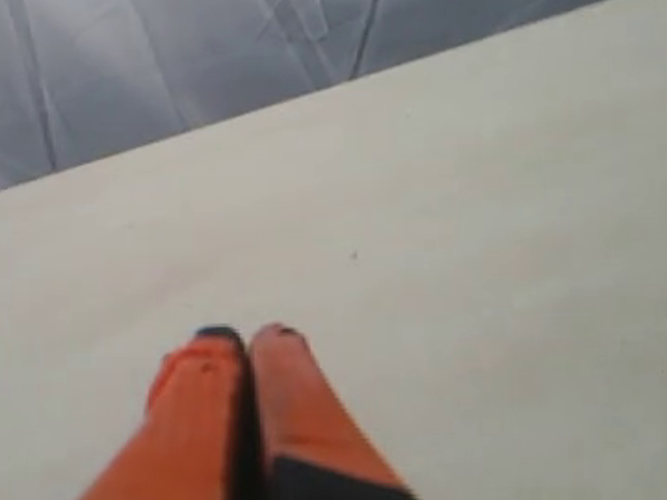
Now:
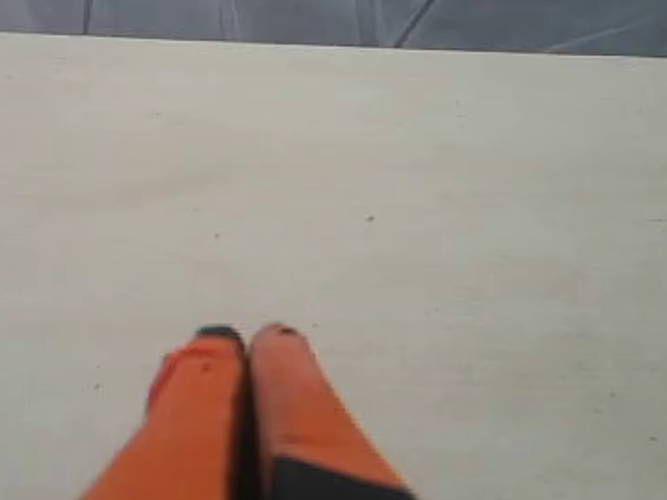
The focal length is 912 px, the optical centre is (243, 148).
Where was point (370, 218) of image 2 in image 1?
[358, 258]
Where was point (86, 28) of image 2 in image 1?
[54, 167]
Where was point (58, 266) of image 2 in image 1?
[71, 410]
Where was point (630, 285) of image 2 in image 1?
[623, 237]
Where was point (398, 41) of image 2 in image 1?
[350, 76]
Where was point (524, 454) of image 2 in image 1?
[564, 441]
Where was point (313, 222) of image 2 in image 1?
[304, 281]
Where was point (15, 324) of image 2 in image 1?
[42, 482]
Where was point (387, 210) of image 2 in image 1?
[372, 245]
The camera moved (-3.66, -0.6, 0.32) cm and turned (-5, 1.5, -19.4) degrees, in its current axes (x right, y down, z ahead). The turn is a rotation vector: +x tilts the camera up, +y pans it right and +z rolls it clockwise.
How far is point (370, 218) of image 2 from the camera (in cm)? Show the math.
Match in image 1: (358, 258)
Lens distortion: small
With the camera's turn undone = (358, 258) rotated by (5, -1.5, 19.4) degrees = (304, 207)
Shift in x = 304 - 370 = -66 px
Pixels from centre = 304 - 243 = 61 px
Depth = (focal length × move right - pixels from centre × move ahead) / shift = (912 × (-3.66) - 61 × 0.32) / (-66) = (-3337.92 - 19.52) / (-66) = -3357.44 / (-66) = 50.9 cm
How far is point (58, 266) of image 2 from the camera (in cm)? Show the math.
Match in image 1: (71, 410)
Lens distortion: small
With the camera's turn undone = (71, 410) rotated by (5, -1.5, 19.4) degrees = (-13, 254)
Shift in x = -13 - 58 = -71 px
Pixels from centre = -13 - 243 = -256 px
Depth = (focal length × move right - pixels from centre × move ahead) / shift = (912 × (-3.66) - (-256) × 0.32) / (-71) = (-3337.92 - (-81.92)) / (-71) = -3256 / (-71) = 45.9 cm
